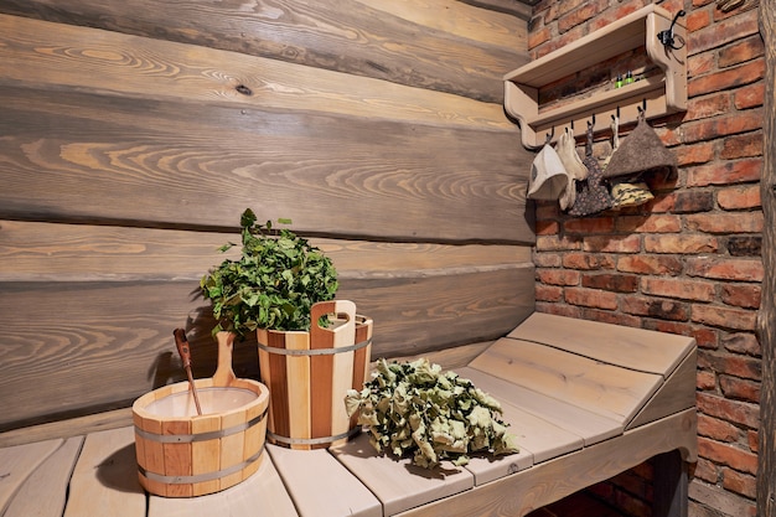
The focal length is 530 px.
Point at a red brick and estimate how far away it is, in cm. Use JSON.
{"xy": [725, 268], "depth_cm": 156.2}
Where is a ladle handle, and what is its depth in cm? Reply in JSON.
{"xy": [186, 362], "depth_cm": 122.9}
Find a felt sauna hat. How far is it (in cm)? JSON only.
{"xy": [640, 153], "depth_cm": 166.2}
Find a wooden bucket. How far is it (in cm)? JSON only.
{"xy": [202, 437], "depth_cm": 107.3}
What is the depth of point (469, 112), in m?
2.023
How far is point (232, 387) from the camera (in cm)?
133.0
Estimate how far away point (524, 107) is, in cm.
212.6
